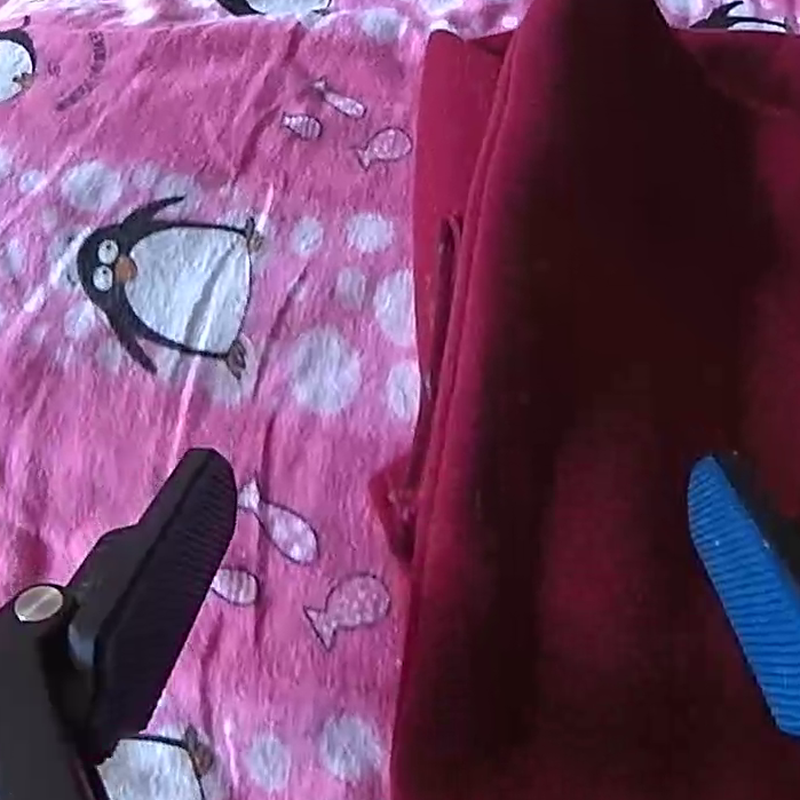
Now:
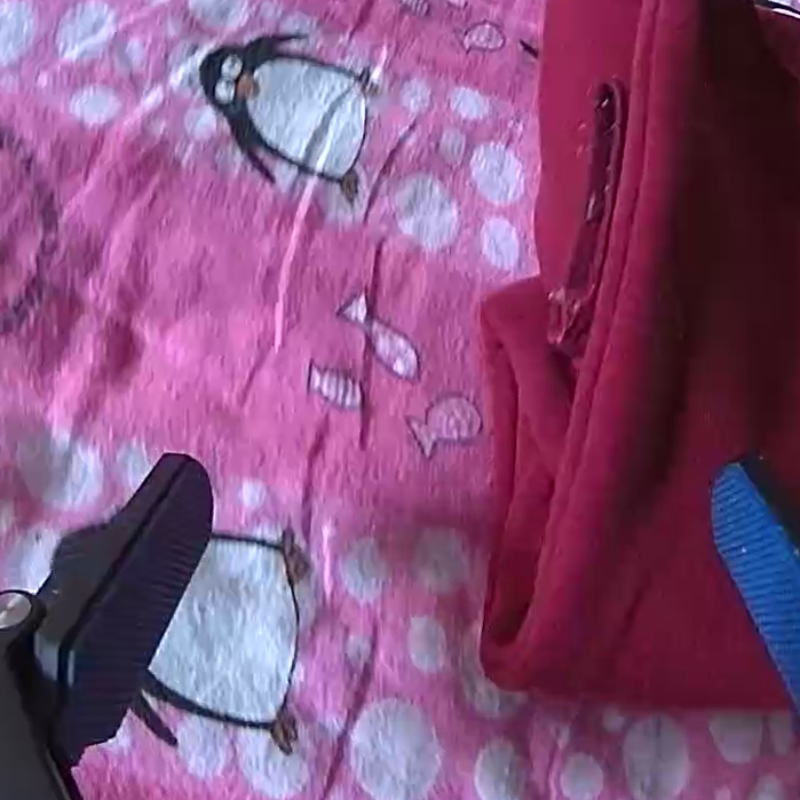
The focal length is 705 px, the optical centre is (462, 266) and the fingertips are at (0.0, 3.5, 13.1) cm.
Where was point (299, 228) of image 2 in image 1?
[183, 418]
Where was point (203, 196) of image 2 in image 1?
[87, 399]
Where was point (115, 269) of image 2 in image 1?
[17, 483]
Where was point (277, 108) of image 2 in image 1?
[156, 286]
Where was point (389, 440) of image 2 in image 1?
[286, 632]
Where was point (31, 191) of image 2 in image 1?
out of view
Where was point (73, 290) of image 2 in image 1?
out of view
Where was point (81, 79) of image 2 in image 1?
out of view
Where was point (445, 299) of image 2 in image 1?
[345, 468]
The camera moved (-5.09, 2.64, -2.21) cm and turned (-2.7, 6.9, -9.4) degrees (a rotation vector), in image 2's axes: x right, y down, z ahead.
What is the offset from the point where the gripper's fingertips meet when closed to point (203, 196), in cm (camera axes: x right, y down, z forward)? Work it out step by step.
In image 1: (87, 399)
Lens distortion: too large to triangulate
Depth ≈ 16.8 cm
Right of the camera ≈ -6.5 cm
Down from the camera ≈ -1.8 cm
From the fingertips = (right, down, depth) - fingertips = (-6.5, -1.8, 16.8) - (0.0, 3.5, 13.1) = (-6.5, -5.3, 3.7) cm
Between the fingers? no
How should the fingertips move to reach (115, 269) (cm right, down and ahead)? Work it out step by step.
In image 1: (17, 483)
Lens distortion: too large to triangulate
Depth ≈ 15.1 cm
Right of the camera ≈ -8.1 cm
Down from the camera ≈ 0.1 cm
From the fingertips = (right, down, depth) - fingertips = (-8.1, 0.1, 15.1) - (0.0, 3.5, 13.1) = (-8.1, -3.4, 2.0) cm
Between the fingers? no
